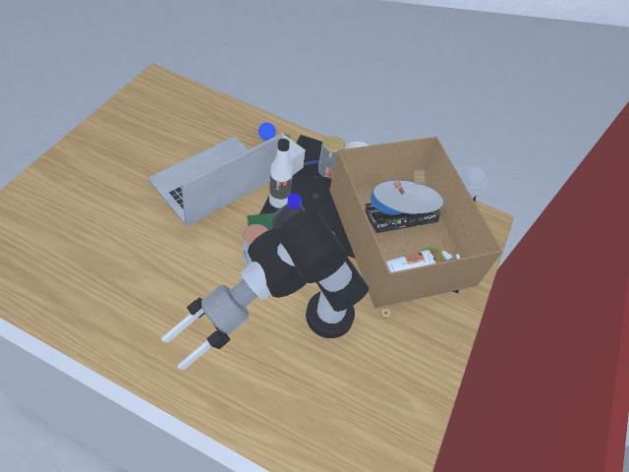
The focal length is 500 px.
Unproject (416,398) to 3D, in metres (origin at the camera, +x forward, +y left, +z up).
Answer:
(1.155, -0.236, -0.377)

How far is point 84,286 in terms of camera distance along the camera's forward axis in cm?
123.0

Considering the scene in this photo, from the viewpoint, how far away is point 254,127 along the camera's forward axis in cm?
161.0

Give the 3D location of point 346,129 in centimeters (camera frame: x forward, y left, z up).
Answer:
(290.2, -18.6, 62.1)

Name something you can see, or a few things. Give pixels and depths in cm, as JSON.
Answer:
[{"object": "plate", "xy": [410, 199], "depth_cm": 134.5}, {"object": "laptop", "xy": [216, 180], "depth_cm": 127.8}, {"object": "can", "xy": [329, 154], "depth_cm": 143.1}, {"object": "bottle", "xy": [280, 175], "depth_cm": 131.8}]

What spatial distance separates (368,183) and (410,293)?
1.305 ft

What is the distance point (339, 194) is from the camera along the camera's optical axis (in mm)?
1401

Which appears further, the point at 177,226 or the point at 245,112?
the point at 245,112

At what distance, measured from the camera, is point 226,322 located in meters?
0.915

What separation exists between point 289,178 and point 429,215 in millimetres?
409

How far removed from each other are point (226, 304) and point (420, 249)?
0.672m

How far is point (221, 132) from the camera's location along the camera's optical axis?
5.191 ft

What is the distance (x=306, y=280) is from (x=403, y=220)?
0.575 m

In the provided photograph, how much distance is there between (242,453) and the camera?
1.049 meters

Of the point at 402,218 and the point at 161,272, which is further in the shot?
the point at 402,218

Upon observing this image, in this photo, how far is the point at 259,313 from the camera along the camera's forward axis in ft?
4.061

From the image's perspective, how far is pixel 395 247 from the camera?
4.565ft

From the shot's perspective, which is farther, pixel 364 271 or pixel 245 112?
pixel 245 112
